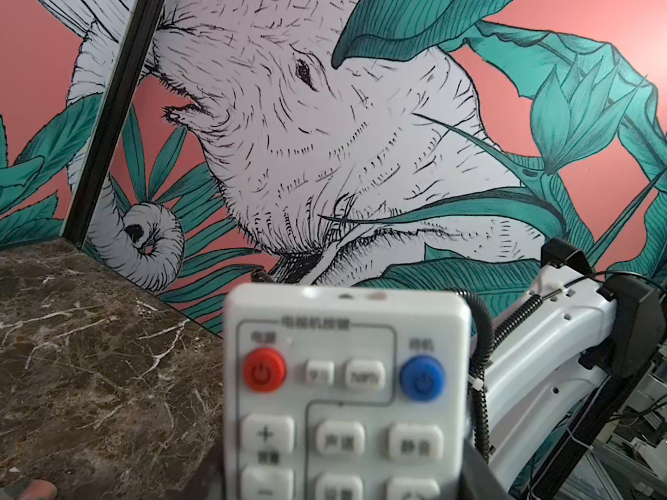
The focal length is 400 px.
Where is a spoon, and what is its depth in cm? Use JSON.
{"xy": [25, 496], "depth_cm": 36.4}
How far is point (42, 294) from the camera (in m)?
0.624
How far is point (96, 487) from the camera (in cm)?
41.9
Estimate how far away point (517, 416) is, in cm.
39.2
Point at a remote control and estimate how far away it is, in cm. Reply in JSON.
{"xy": [347, 365], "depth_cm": 7.7}
